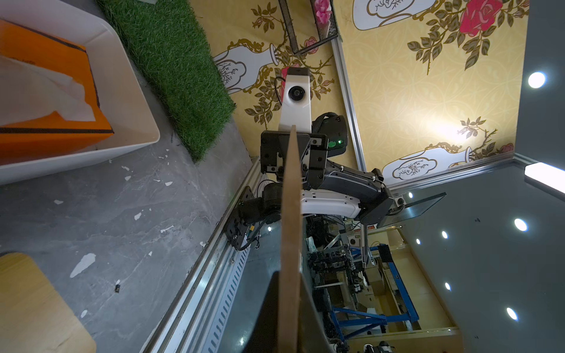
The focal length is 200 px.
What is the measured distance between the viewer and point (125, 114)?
0.234m

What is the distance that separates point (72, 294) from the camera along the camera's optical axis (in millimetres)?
200

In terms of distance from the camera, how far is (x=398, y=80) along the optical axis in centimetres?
67.1

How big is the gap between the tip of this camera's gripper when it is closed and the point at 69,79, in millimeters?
237

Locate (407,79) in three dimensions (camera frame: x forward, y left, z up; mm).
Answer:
(668, -416, 290)

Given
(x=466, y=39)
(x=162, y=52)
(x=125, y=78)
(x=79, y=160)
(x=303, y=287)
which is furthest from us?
(x=466, y=39)

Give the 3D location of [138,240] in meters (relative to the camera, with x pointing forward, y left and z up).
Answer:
(0.275, 0.203, -0.091)

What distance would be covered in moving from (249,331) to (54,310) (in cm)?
37.8

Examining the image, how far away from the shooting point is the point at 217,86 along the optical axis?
60.2cm

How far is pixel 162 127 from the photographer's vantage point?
371mm

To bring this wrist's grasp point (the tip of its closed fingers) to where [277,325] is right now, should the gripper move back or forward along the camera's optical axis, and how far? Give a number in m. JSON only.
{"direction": "back", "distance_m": 0.037}

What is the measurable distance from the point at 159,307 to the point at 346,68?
71.8cm

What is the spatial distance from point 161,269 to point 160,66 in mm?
350

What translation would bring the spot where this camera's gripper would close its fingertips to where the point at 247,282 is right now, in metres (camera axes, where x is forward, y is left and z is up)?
(0.401, 0.094, -0.213)

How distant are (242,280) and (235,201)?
188 millimetres

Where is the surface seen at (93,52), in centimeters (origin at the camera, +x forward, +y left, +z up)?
(22.0, 21.3, 12.3)

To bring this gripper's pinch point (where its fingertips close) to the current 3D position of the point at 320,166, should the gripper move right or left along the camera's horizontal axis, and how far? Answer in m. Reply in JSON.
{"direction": "right", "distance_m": 0.056}

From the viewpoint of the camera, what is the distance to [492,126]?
70.4 cm

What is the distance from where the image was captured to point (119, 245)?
0.251 m

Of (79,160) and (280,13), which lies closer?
(79,160)

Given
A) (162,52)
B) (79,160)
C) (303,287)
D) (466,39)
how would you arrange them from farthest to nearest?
(466,39)
(162,52)
(79,160)
(303,287)

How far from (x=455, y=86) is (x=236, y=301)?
35.46 inches

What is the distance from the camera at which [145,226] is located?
0.289m

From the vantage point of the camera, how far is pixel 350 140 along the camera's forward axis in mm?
756

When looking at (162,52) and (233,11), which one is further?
(233,11)

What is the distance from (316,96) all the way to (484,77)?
54.9 centimetres

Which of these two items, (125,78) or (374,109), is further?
(374,109)
